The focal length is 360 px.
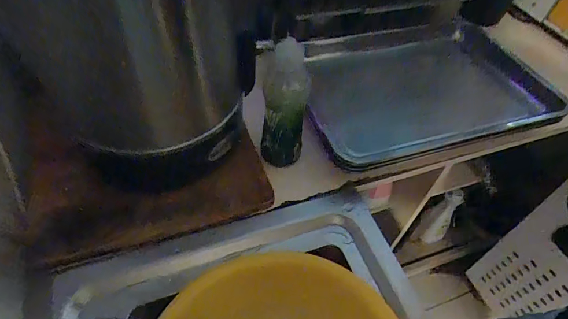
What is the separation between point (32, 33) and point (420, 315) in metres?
1.401

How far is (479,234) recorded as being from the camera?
1.296 meters

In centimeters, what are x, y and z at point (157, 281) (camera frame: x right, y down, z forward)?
(-17.5, 17.0, 50.1)

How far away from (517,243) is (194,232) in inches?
34.46

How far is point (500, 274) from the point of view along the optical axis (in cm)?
104.0

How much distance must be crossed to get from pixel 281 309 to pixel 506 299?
86.2 cm

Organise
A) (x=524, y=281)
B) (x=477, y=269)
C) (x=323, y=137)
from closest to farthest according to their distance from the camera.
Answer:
(x=323, y=137)
(x=524, y=281)
(x=477, y=269)

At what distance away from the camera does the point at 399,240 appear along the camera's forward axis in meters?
1.019

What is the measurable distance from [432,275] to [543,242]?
517 millimetres

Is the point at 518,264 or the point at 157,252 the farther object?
the point at 518,264

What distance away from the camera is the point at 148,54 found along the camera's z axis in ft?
1.836

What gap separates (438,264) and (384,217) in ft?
1.649

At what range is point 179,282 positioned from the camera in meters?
0.505

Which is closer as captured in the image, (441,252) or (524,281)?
(524,281)

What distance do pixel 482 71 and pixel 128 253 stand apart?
3.187 ft

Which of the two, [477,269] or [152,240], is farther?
[477,269]

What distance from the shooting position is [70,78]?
48.6cm

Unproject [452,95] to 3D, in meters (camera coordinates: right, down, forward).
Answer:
(0.459, -0.174, 0.987)

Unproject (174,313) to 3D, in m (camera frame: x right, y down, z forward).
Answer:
(-0.147, 0.207, 0.485)

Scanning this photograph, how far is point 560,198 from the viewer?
2.649 feet

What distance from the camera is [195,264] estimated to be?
516 mm

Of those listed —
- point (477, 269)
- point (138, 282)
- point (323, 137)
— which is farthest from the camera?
point (477, 269)

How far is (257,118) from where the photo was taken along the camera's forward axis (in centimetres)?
61.1
